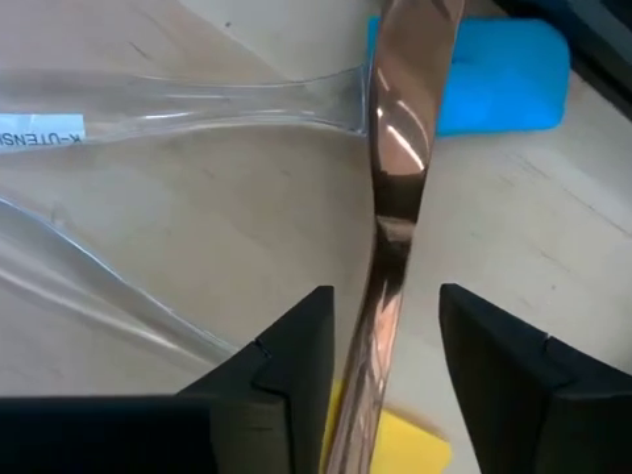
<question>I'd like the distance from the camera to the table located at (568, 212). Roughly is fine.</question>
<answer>Its depth is about 14 centimetres.</answer>
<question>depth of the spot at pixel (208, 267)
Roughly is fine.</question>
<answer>About 13 centimetres from the camera.</answer>
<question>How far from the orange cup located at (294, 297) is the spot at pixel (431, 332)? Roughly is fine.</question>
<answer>I don't see an orange cup.</answer>
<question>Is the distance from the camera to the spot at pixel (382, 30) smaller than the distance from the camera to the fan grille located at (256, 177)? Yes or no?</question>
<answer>I can't answer that: there isn't a fan grille in the photo.</answer>
